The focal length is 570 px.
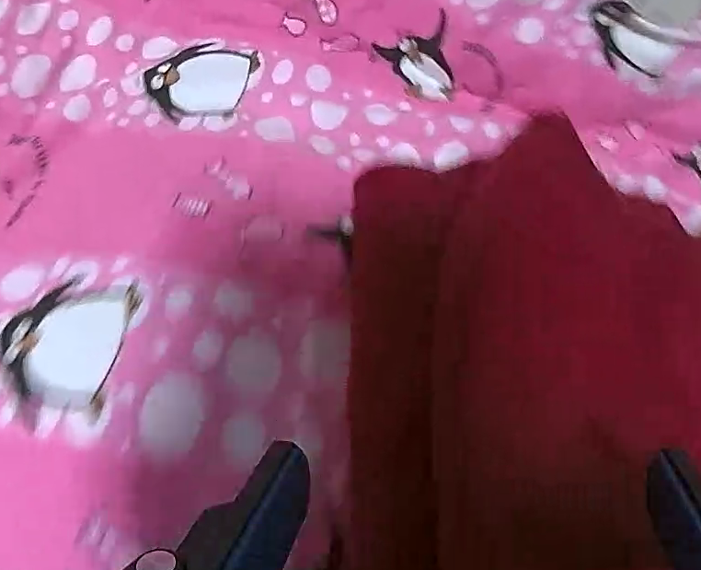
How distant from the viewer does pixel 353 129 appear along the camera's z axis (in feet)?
0.843

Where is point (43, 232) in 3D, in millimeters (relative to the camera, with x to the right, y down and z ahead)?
(-120, -21, 195)

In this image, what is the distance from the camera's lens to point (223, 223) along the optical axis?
20.6 cm

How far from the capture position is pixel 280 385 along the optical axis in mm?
175

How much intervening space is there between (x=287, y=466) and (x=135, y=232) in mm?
126

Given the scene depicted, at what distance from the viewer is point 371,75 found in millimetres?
279

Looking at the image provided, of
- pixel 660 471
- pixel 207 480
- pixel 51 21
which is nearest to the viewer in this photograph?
pixel 660 471

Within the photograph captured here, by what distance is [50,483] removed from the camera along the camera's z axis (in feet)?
0.463

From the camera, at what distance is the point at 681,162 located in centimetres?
29.4

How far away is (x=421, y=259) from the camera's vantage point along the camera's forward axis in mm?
184

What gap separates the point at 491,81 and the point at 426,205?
127 millimetres

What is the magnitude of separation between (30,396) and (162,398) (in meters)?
0.045

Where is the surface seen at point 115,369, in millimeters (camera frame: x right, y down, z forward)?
(-73, 24, 163)

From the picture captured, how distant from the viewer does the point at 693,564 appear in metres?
0.073

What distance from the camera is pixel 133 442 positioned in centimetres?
15.2

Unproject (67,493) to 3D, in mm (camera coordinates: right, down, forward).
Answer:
(-84, 56, 140)

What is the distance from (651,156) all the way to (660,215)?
63 mm

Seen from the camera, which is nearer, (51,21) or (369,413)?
(369,413)

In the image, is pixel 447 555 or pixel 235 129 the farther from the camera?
pixel 235 129

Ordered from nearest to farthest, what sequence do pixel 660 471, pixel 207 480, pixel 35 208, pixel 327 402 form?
pixel 660 471, pixel 207 480, pixel 327 402, pixel 35 208

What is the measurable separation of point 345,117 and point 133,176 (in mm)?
102

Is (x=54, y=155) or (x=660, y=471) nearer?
(x=660, y=471)

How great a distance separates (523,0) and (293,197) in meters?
0.154
